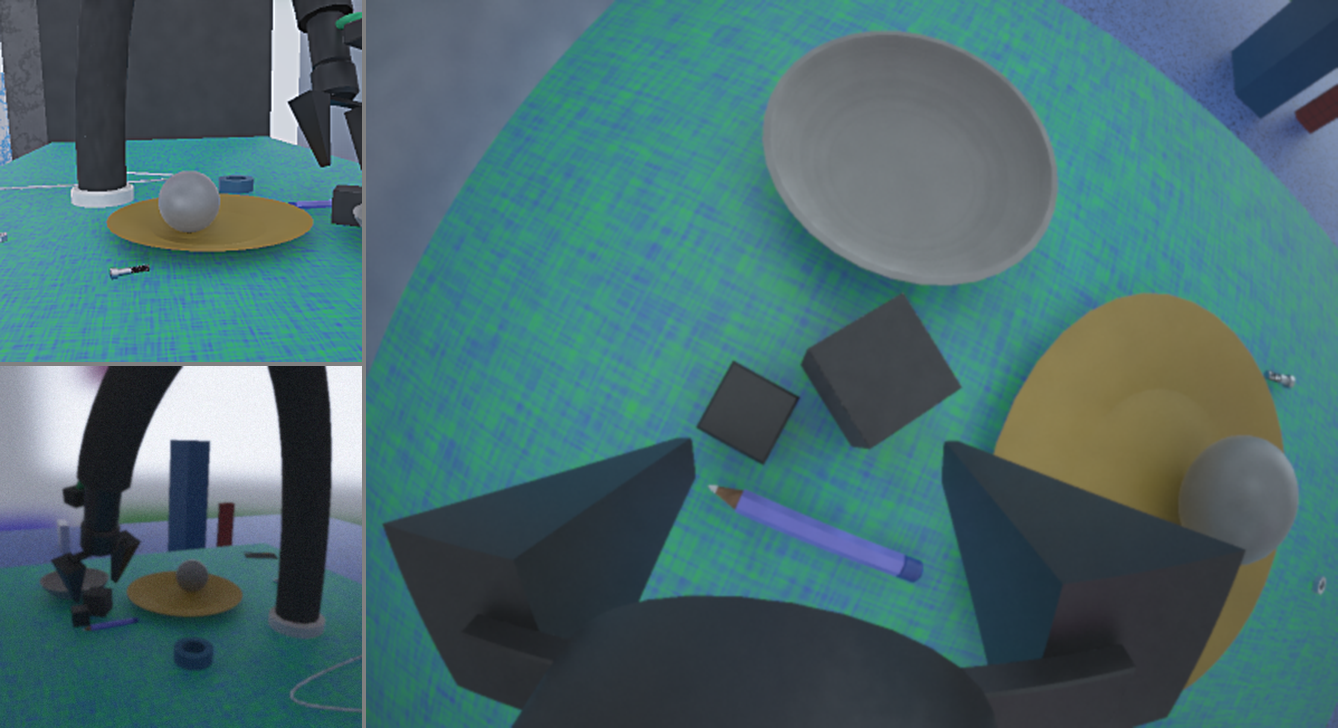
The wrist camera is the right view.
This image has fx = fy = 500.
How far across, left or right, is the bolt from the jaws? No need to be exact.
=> right: 11 inches
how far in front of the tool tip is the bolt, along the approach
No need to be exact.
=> 4 inches
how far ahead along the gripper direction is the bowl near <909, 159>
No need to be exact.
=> 4 inches
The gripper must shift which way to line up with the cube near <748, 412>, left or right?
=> left
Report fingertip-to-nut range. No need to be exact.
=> 16 inches
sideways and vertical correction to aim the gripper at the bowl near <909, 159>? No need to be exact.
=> right: 1 inch, then up: 4 inches
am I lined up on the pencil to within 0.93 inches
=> no
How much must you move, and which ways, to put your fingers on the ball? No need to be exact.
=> right: 7 inches, then down: 1 inch, then forward: 1 inch
